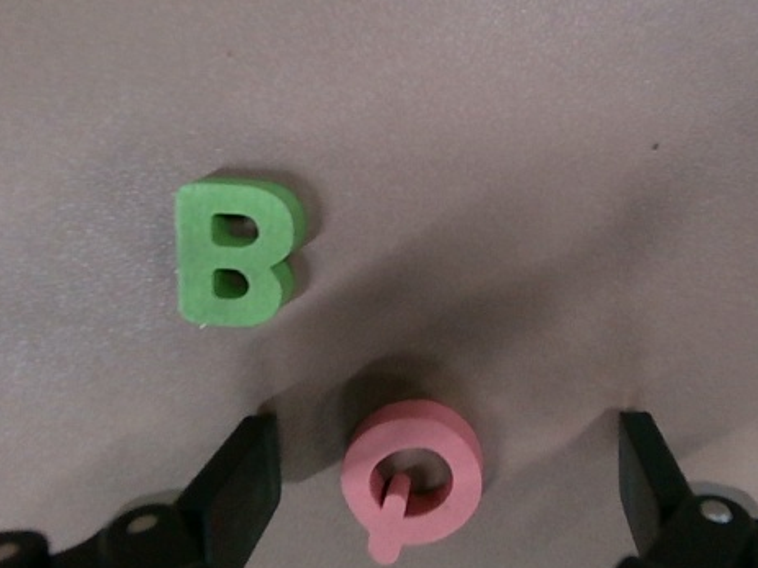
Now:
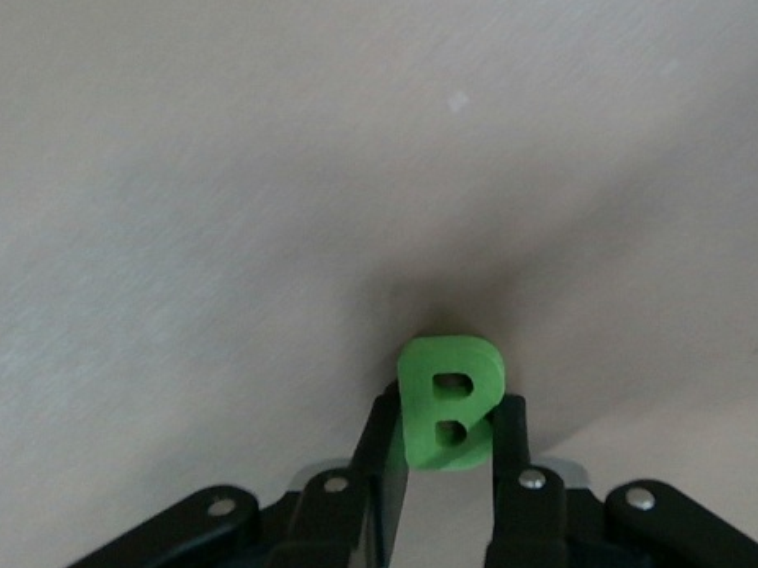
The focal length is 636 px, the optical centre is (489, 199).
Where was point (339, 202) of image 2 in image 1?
out of view
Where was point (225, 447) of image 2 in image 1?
[40, 238]
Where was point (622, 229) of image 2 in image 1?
out of view
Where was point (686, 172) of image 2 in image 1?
out of view
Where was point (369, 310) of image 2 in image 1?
[204, 73]
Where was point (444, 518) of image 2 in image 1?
[295, 334]
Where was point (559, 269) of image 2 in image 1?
[426, 31]
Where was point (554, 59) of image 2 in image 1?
out of view
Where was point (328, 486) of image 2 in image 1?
on the gripper
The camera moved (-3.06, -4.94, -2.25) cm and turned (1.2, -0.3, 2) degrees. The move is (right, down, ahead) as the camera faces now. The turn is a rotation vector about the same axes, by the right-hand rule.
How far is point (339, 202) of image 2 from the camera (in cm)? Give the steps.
In image 1: out of view, so can't triangulate
Depth by eye ≈ 15.2 cm
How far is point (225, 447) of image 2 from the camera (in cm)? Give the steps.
In image 1: (40, 238)
Lens distortion: small
Corrected for the turn = (40, 238) rotated by (-1.2, 0.3, -2) degrees = (46, 267)
Shift in y = 267 − 447 = -180 px
Pixels from centre = 267 − 199 = 68 px
Depth = (focal length × move down − pixels from centre × move ahead) ÷ shift = (636 × (-4.94) − 68 × (-2.25)) ÷ (-180) = (-3141.84 − (-153)) ÷ (-180) = -2988.84 ÷ (-180) = 16.6 cm
